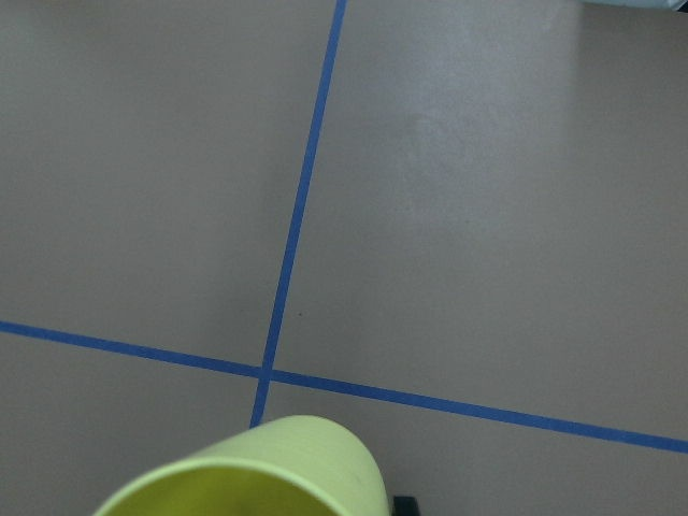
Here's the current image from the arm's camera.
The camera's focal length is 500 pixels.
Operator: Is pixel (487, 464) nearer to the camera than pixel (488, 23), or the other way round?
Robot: Pixel (487, 464).
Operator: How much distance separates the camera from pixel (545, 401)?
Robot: 43.2 centimetres.
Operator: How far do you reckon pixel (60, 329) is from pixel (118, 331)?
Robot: 5.7 centimetres.
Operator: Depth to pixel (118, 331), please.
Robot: 46.4 centimetres.
